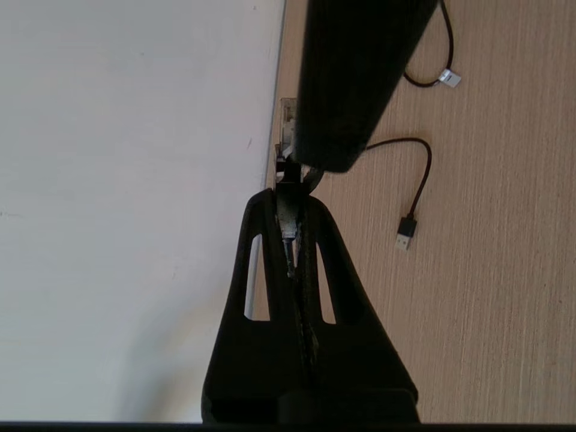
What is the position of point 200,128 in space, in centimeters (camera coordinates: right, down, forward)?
(-9.8, -9.6, 42.4)

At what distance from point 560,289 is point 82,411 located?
39.8cm

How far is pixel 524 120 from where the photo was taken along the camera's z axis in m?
0.33

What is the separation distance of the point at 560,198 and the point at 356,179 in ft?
0.56

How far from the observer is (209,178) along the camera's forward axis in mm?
435

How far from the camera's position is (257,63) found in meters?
0.49

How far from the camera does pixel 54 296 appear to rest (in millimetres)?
315

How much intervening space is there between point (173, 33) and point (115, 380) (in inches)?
13.84

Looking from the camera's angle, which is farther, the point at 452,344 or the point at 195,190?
the point at 195,190

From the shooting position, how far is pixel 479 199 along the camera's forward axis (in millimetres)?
338

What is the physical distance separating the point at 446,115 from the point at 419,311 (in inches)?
6.90

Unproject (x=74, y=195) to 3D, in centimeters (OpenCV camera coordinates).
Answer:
(-18.8, -1.8, 32.7)

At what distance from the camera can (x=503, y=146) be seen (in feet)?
1.09

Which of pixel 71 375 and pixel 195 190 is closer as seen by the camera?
pixel 71 375

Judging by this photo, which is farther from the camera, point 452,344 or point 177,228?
point 177,228

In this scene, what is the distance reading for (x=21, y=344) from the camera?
0.30 m

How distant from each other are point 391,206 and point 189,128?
0.730ft

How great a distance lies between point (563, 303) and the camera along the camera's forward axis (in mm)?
295

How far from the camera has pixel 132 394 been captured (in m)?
0.37

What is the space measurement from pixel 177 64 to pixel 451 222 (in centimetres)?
30.7

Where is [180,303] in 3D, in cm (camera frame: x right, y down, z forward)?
(-11.6, 9.4, 40.9)
